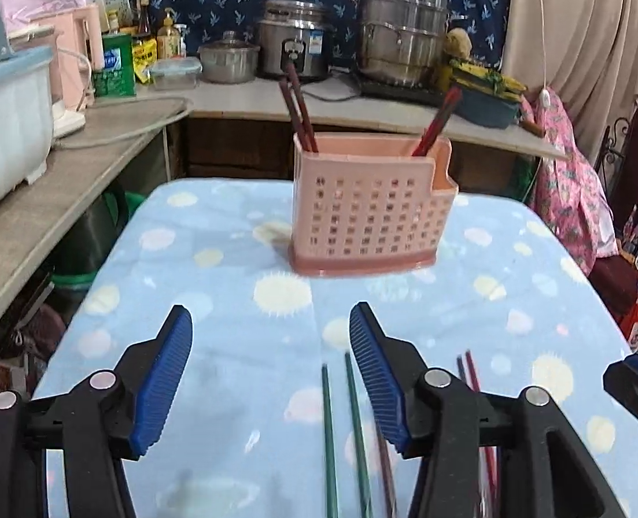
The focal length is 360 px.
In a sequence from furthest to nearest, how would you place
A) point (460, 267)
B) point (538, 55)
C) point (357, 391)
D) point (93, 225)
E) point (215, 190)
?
1. point (538, 55)
2. point (93, 225)
3. point (215, 190)
4. point (460, 267)
5. point (357, 391)

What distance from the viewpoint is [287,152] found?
92.5cm

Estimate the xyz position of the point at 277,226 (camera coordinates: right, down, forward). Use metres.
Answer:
(-0.055, -0.043, 0.473)

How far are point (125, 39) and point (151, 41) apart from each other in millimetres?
283

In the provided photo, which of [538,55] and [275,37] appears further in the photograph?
[538,55]

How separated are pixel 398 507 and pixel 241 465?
124 millimetres

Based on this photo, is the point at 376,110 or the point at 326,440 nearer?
the point at 326,440

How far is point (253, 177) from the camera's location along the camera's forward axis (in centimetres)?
96.9

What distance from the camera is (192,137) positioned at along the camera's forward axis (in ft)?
2.885

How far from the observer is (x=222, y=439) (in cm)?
24.8

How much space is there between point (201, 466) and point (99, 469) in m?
0.221

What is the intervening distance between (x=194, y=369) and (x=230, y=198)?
0.295 meters

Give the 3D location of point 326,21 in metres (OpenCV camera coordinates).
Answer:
(0.047, -0.735, 0.933)

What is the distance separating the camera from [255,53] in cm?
92.4

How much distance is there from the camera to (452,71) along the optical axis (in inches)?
34.98

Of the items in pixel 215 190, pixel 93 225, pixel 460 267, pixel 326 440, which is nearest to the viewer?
pixel 326 440

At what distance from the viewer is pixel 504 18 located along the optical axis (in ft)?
3.220

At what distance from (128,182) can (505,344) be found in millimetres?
852

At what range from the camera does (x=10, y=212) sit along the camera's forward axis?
1.043 feet

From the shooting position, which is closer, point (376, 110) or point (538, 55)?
point (376, 110)

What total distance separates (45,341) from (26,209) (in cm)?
34.1

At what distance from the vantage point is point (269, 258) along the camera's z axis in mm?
419

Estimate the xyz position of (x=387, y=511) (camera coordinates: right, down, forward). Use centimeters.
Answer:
(5.8, 19.0, 21.4)
